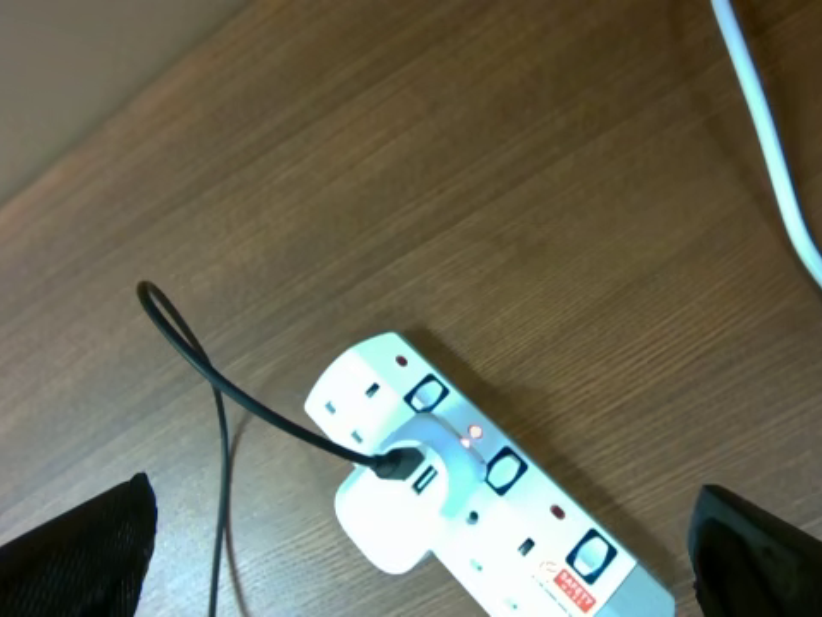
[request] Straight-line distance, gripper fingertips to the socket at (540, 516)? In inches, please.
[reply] around 7.3 in
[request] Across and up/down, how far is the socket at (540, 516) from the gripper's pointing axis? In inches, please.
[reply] 2.1 in to the right, then 4.9 in down
